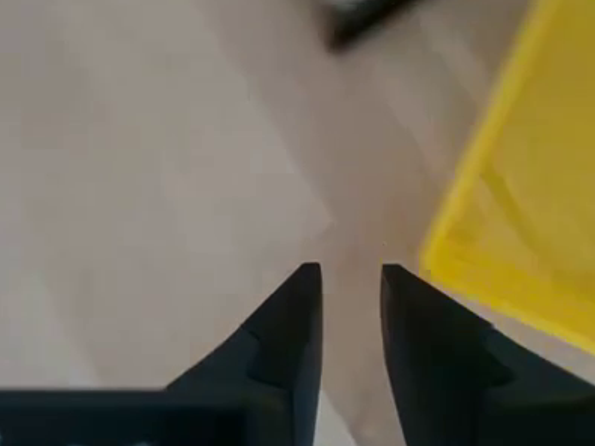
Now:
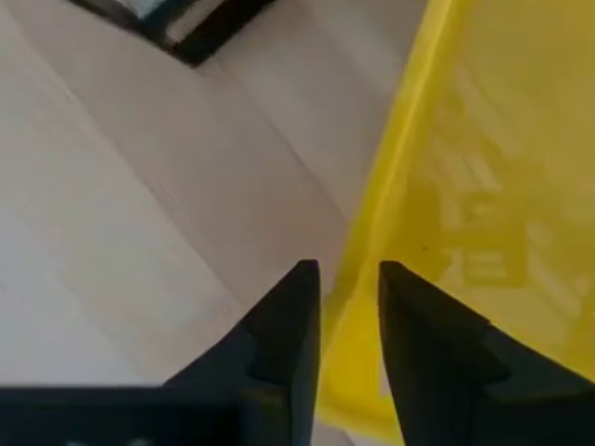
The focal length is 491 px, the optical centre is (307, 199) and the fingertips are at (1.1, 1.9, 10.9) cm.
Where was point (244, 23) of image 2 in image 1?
[375, 28]
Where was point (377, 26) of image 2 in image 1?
[474, 47]
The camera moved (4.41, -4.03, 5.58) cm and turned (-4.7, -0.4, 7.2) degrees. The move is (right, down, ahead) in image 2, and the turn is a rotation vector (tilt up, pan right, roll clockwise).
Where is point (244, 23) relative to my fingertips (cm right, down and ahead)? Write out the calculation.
Match in image 1: (375, 28)
Lens distortion: small
Corrected for the turn = (375, 28) rotated by (4.7, 0.4, -7.2) degrees = (356, -26)
Shift in x = 356 - 244 = 112 px
Pixels from centre = 356 - 307 = 49 px
Depth = (focal length × move right - pixels from centre × move ahead) / shift = (491 × 4.41 - 49 × 5.58) / 112 = (2165.31 - 273.42) / 112 = 1891.89 / 112 = 16.9 cm
Right of the camera = (x - centre x) × depth / focal length = (244 - 307) × 16.9 / 491 = -2.2 cm
Down from the camera = (y - centre y) × depth / focal length = (23 - 199) × 16.9 / 491 = -6.1 cm
Offset = (right, down, depth) - fingertips = (-2.2, -6.1, 16.9) - (1.1, 1.9, 10.9) = (-3.3, -8.0, 6.0) cm
Between the fingers? no
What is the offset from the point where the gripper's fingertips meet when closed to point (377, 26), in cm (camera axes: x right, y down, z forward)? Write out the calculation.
Match in image 1: (474, 47)
Lens distortion: small
Corrected for the turn = (474, 47) rotated by (4.7, 0.4, -7.2) degrees = (459, -20)
Shift in x = 459 - 377 = 82 px
Pixels from centre = 459 - 307 = 152 px
Depth = (focal length × move right - pixels from centre × move ahead) / shift = (491 × 4.41 - 152 × 5.58) / 82 = (2165.31 - 848.16) / 82 = 1317.15 / 82 = 16.1 cm
Right of the camera = (x - centre x) × depth / focal length = (377 - 307) × 16.1 / 491 = 2.3 cm
Down from the camera = (y - centre y) × depth / focal length = (26 - 199) × 16.1 / 491 = -5.7 cm
Offset = (right, down, depth) - fingertips = (2.3, -5.7, 16.1) - (1.1, 1.9, 10.9) = (1.2, -7.6, 5.2) cm
Between the fingers? no
